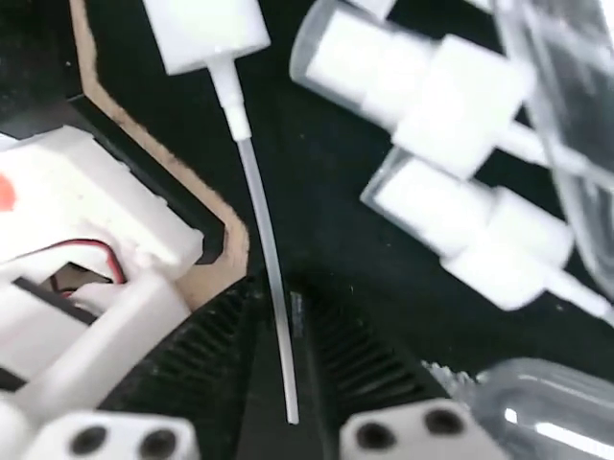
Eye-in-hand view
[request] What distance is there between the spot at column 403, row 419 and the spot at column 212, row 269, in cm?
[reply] 11.5 cm
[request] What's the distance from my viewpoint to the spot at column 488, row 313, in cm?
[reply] 13.9 cm
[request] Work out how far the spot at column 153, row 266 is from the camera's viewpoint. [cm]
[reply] 15.6 cm
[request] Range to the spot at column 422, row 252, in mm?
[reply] 137 mm
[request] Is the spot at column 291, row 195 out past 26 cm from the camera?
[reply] no
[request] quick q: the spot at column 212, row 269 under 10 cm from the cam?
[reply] no
